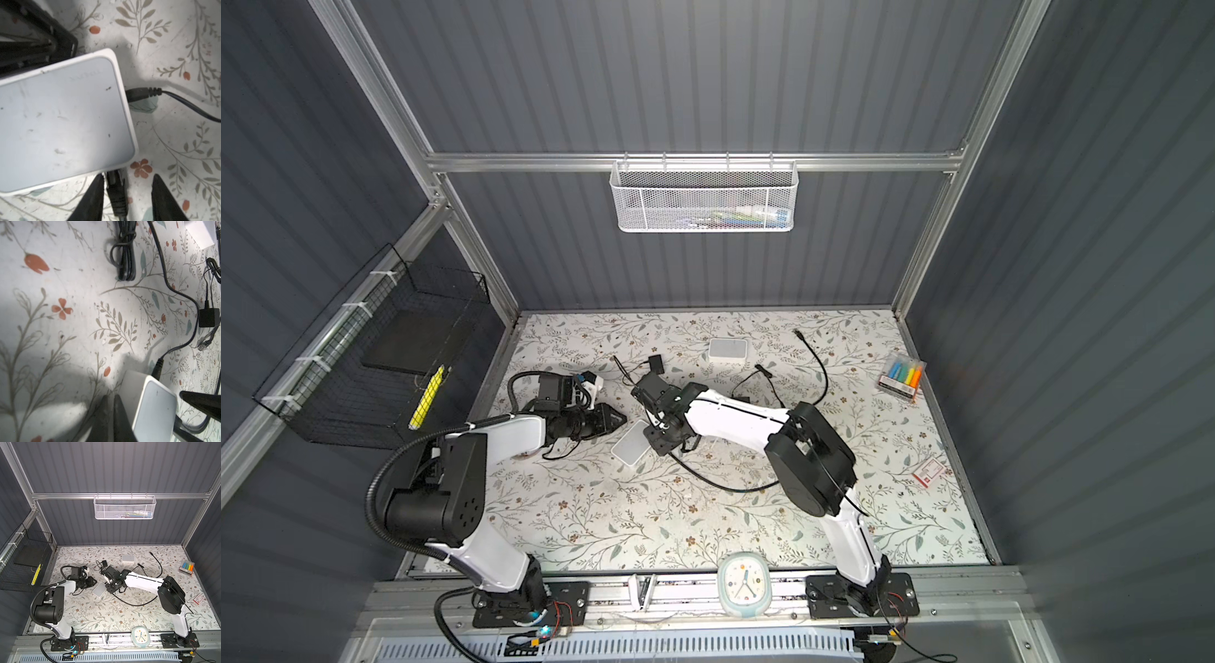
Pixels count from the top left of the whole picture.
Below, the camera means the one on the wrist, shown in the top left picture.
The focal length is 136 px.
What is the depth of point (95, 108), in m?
0.08
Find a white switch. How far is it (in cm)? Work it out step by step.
Pixel: (49, 120)
Opposite edges: (34, 70), (66, 180)
Apparent span = √((66 - 34)² + (180 - 70)²) = 115 px
Actual span ≈ 6.9 cm
Distance from the camera = focal length · actual span / apparent span = 136 · 6.9 / 115 = 8.2 cm
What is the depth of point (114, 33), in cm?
10.0
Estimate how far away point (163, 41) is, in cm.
10.0
